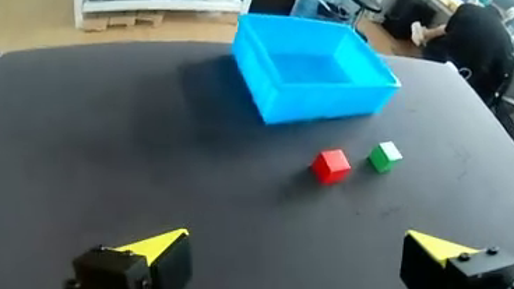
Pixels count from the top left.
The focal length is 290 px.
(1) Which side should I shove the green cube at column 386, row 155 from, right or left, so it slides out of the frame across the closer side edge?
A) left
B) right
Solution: A) left
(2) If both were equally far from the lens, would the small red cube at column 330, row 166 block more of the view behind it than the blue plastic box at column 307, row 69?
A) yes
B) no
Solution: B) no
